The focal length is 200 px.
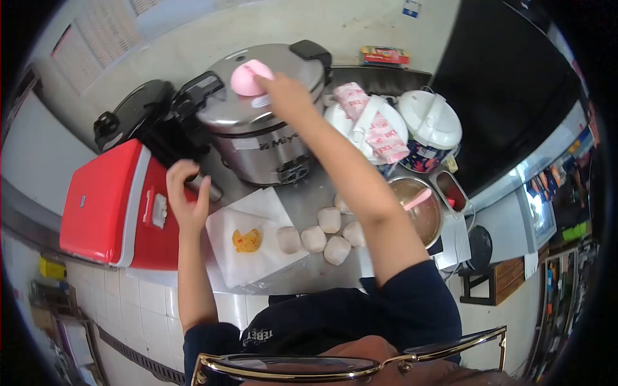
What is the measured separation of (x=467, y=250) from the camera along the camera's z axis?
53.3 centimetres

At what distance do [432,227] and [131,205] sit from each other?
0.854m

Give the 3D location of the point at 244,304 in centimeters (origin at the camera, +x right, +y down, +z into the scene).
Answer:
(-41.6, 80.0, 125.0)

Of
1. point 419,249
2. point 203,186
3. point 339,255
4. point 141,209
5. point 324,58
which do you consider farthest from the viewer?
point 339,255

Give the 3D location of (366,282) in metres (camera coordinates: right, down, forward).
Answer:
(0.094, 0.126, 0.256)

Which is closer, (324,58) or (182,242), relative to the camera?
(182,242)

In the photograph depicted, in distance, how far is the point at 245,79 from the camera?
35.1 cm

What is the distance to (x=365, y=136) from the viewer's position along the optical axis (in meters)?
0.463

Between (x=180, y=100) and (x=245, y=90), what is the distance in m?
0.182

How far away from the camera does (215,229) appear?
64.1 cm

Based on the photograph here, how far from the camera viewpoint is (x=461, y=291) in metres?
1.048

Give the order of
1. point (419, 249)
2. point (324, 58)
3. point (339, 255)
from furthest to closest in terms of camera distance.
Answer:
point (339, 255) > point (324, 58) > point (419, 249)

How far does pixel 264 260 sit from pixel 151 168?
17.14 inches

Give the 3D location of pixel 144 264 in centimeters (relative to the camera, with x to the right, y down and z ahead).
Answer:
(-36.8, 16.3, 33.6)

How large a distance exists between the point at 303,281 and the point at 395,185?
424 mm

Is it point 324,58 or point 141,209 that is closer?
point 141,209

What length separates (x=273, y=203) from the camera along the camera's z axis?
2.167ft

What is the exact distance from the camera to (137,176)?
353 mm

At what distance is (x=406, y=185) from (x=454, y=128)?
0.859 feet

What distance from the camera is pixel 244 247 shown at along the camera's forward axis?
0.592 metres

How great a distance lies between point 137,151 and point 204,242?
399 millimetres

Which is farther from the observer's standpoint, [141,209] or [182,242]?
[141,209]

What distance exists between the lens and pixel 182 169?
26.0 centimetres
